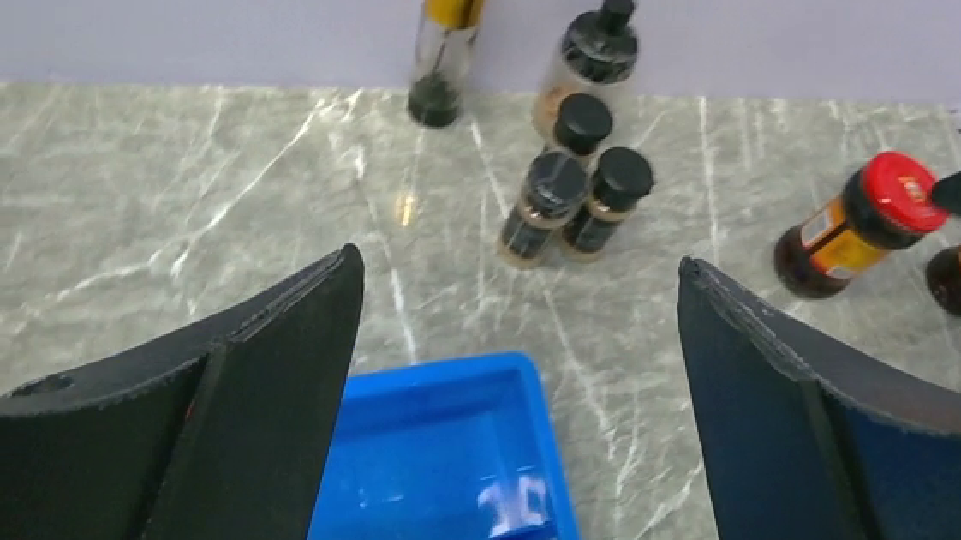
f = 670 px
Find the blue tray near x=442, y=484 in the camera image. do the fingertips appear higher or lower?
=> Higher
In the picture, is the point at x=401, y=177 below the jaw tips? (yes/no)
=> No
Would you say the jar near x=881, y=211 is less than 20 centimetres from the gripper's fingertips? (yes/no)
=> No
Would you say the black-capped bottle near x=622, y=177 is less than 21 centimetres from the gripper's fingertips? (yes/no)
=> No
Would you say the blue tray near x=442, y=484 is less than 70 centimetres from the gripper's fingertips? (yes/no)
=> Yes
